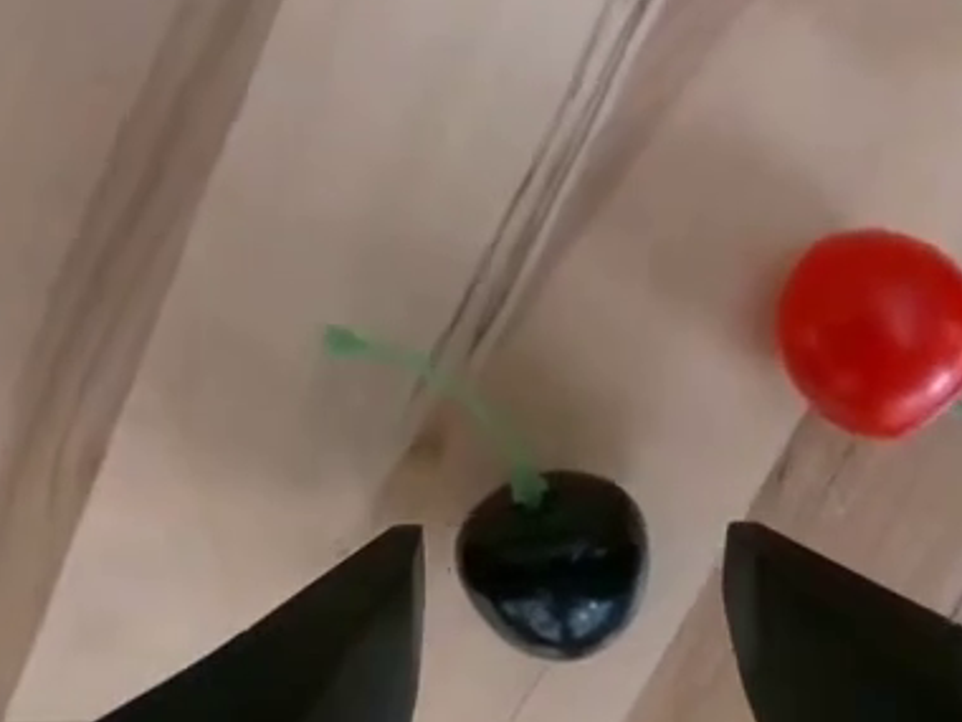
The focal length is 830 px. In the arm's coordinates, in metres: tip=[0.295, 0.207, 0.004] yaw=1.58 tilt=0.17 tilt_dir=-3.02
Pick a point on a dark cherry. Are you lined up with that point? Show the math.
Dark cherry: pixel (548, 561)
Where the gripper would land: (586, 556)
Error right in the image ~ -0.005 m
Error up in the image ~ 0.002 m
Image right, in the arm's axes = (cos(yaw), sin(yaw)) = (cos(1.58), sin(1.58)) = (-0.009, 1.000)
Image up, in the arm's axes = (-sin(yaw), cos(yaw)) = (-1.000, -0.009)
Move = error right * image right + error up * image up = -0.005 * (-0.009, 1.000) + 0.002 * (-1.000, -0.009) = (-0.002, -0.005) m
New position = tip + move = (0.295, 0.207) + (-0.002, -0.005) = (0.293, 0.202) m
Distance to move = sqrt((-0.002)**2 + (-0.005)**2) = 0.005 m
Lined up (within 0.02 m)? 0.005 < 0.02, so yes
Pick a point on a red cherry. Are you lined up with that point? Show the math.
Red cherry: pixel (884, 330)
Where the gripper would land: (586, 556)
Error right in the image ~ 0.033 m
Error up in the image ~ 0.031 m
Image right, in the arm's axes = (cos(yaw), sin(yaw)) = (cos(1.58), sin(1.58)) = (-0.009, 1.000)
Image up, in the arm's axes = (-sin(yaw), cos(yaw)) = (-1.000, -0.009)
Move = error right * image right + error up * image up = 0.033 * (-0.009, 1.000) + 0.031 * (-1.000, -0.009) = (-0.031, 0.033) m
New position = tip + move = (0.295, 0.207) + (-0.031, 0.033) = (0.264, 0.240) m
Distance to move = sqrt((-0.031)**2 + 0.033**2) = 0.045 m
Lined up (within 0.02 m)? 0.045 >= 0.02, so no
